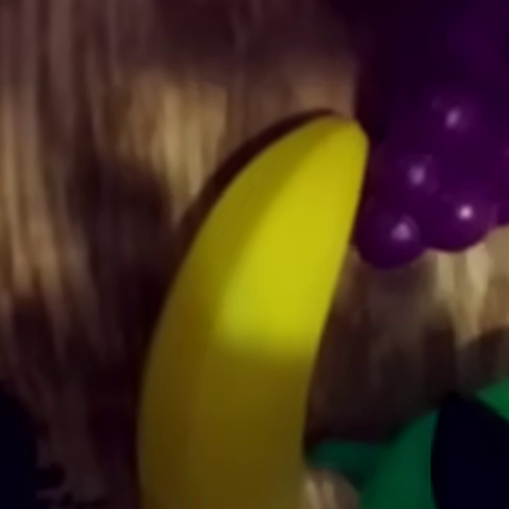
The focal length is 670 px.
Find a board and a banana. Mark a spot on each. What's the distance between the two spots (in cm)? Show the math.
Board: at (9, 145), depth ≈ 12.5 cm
Banana: at (247, 300), depth ≈ 11.6 cm
Difference in the image plane ≈ 5.8 cm
Depth difference = 12.5 - 11.6 = 0.9 cm
Total distance = √(difference in the image plane² + depth difference²) = √(5.8² + 0.9²) = 5.9 cm
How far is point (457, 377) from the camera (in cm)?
17.1
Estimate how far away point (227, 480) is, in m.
0.115
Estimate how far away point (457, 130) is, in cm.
12.2
